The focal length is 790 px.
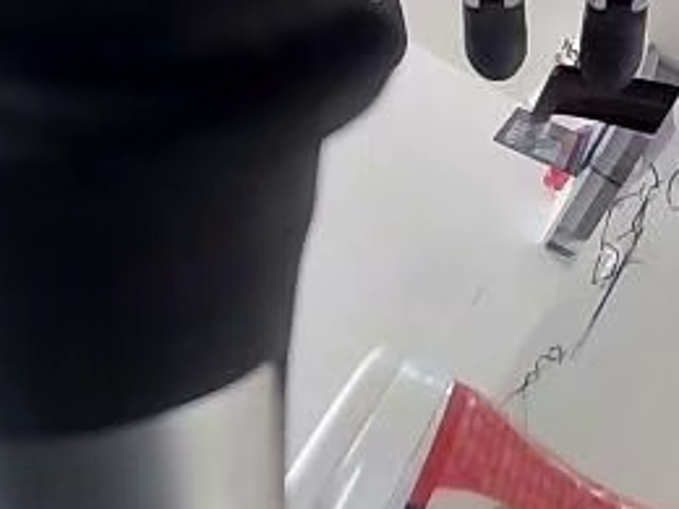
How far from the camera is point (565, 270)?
0.62 m

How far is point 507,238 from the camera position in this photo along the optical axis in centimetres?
71.8

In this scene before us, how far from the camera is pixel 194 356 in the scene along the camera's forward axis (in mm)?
66

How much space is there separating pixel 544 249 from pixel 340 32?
0.64 metres

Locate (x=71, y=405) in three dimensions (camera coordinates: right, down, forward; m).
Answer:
(-0.019, 0.011, 0.065)

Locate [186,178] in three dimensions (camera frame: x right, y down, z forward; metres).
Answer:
(-0.010, -0.005, 0.057)

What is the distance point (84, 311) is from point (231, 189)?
13mm

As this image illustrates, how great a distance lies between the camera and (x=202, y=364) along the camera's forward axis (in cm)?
6.6

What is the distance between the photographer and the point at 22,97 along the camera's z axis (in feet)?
0.17

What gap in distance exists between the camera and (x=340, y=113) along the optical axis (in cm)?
6.2

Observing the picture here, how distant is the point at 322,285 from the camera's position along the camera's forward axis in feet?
2.46

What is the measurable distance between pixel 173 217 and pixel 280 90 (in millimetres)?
12

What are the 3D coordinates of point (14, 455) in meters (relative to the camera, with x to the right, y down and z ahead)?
(-0.024, 0.015, 0.068)

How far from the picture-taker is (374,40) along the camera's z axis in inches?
2.40

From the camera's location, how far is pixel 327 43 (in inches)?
2.28
